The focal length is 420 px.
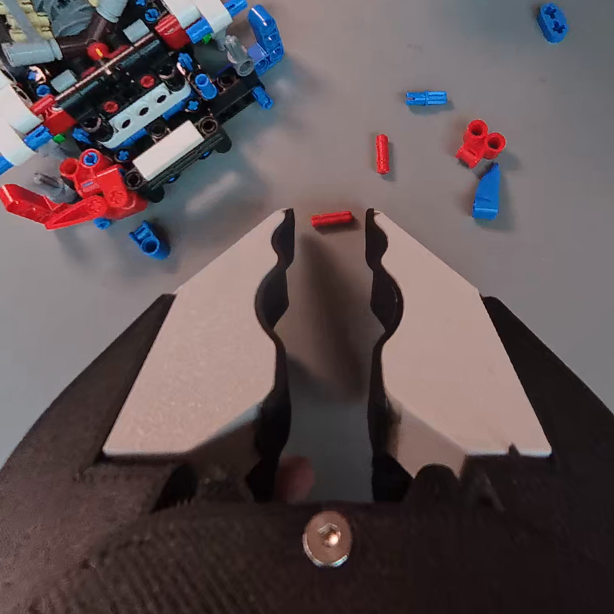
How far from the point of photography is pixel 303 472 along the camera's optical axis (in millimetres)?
153

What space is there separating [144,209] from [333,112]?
8.4cm

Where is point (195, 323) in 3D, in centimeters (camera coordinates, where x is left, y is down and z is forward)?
(2.3, 0.2, 9.0)

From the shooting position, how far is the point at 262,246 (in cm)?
11.2

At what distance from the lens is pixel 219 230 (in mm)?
164

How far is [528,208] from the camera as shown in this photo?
147 millimetres

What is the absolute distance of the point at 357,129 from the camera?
158mm

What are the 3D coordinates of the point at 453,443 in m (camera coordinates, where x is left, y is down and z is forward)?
(-0.023, 0.020, 0.067)

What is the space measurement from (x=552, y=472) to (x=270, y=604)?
43mm

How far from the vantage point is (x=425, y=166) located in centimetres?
15.3

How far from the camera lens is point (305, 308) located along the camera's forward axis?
15.7 cm

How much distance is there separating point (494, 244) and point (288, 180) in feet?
0.271

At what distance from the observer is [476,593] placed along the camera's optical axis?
0.162 feet

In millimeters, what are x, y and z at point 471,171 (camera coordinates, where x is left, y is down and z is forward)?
(-64, -53, 150)

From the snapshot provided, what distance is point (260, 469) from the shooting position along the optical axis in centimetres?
15.4
